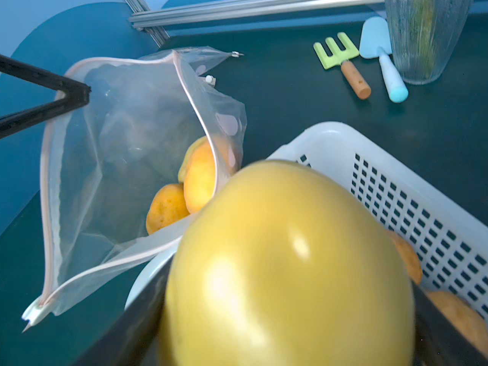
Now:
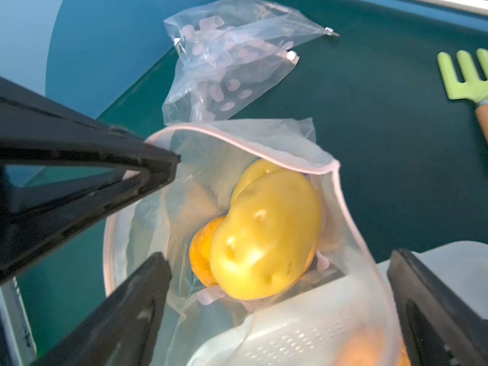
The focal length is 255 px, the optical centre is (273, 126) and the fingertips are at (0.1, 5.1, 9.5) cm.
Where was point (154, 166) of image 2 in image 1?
[71, 87]
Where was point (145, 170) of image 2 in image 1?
[65, 90]
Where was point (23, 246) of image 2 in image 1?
out of view
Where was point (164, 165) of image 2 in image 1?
[79, 88]
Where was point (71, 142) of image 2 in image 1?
[15, 67]
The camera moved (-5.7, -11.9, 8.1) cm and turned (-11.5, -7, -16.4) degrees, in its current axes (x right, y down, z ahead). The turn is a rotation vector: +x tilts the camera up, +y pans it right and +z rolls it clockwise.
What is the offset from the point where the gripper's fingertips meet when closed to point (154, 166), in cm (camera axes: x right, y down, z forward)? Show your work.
Match in image 1: (71, 87)
Lens distortion: small
With the camera's turn undone = (71, 87) rotated by (11.5, 7, 16.4) degrees = (131, -14)
Shift in y = -14 - 166 = -180 px
Pixels from centre = -14 - 126 = -140 px
Depth = (focal length × move down - pixels from centre × move ahead) / shift = (255 × (-11.9) - (-140) × 8.1) / (-180) = (-3034.5 - (-1134)) / (-180) = -1900.5 / (-180) = 10.6 cm
Right of the camera ≈ -5.0 cm
Down from the camera ≈ 1.5 cm
Offset = (right, down, depth) - fingertips = (-5.0, 1.5, 10.6) - (0.1, 5.1, 9.5) = (-5.1, -3.6, 1.1) cm
Would closing now pinch that exact spot? no
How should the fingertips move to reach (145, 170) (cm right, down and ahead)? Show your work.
Match in image 1: (65, 90)
Lens distortion: small
With the camera's turn undone = (65, 90) rotated by (11.5, 7, 16.4) degrees = (125, -12)
Shift in y = -12 - 170 = -182 px
Pixels from centre = -12 - 126 = -138 px
Depth = (focal length × move down - pixels from centre × move ahead) / shift = (255 × (-11.9) - (-138) × 8.1) / (-182) = (-3034.5 - (-1117.8)) / (-182) = -1916.7 / (-182) = 10.5 cm
Right of the camera = (x - centre x) × depth / focal length = (145 - 273) × 10.5 / 255 = -5.3 cm
Down from the camera = (y - centre y) × depth / focal length = (170 - 126) × 10.5 / 255 = 1.8 cm
Offset = (right, down, depth) - fingertips = (-5.3, 1.8, 10.5) - (0.1, 5.1, 9.5) = (-5.4, -3.3, 1.0) cm
Would closing now pinch that exact spot? no
